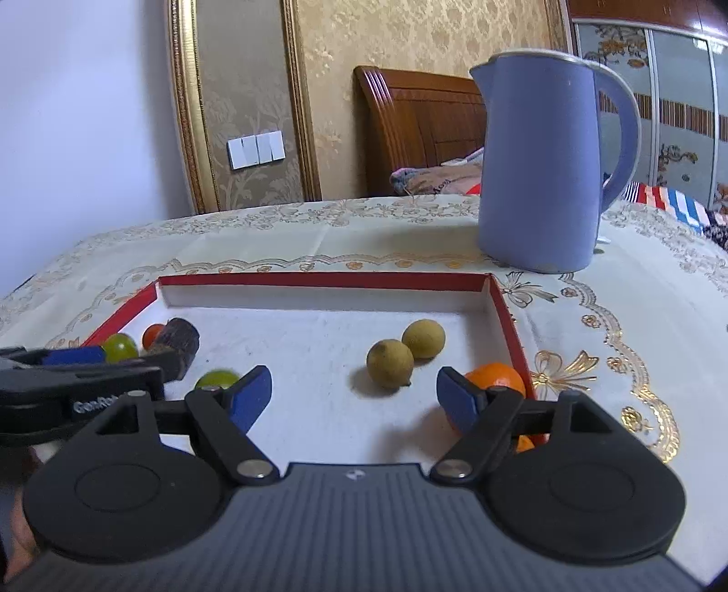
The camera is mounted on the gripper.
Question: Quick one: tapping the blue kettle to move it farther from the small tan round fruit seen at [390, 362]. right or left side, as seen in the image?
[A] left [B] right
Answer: A

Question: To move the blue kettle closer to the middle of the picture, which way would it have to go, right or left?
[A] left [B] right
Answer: A

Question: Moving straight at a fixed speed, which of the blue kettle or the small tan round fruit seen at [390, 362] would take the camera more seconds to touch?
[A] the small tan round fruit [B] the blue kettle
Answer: B

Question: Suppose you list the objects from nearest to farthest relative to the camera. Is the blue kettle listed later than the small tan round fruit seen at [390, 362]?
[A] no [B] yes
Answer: B

